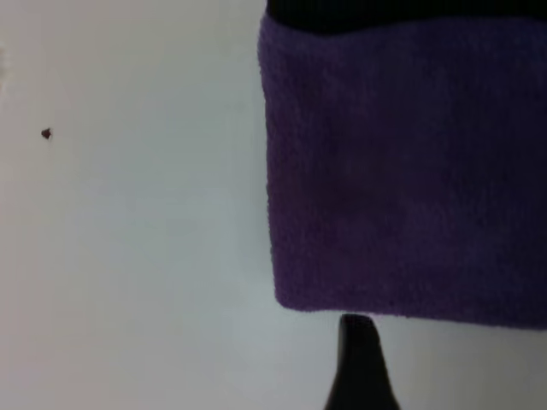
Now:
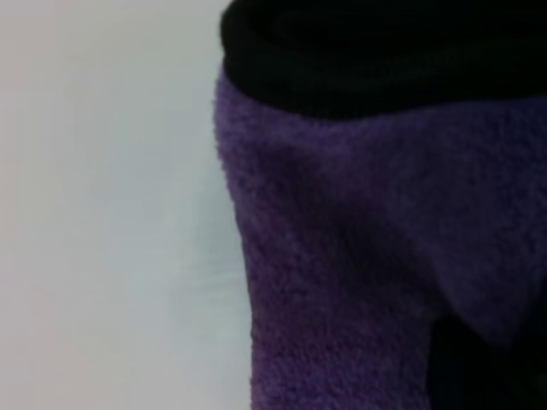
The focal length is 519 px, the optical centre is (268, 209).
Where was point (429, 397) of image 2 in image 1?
on the gripper
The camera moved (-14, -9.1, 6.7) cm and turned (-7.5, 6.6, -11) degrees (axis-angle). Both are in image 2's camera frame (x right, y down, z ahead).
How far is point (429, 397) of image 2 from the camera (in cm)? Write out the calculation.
In image 1: it moves with the camera, so can't triangulate
Depth ≈ 11.6 cm
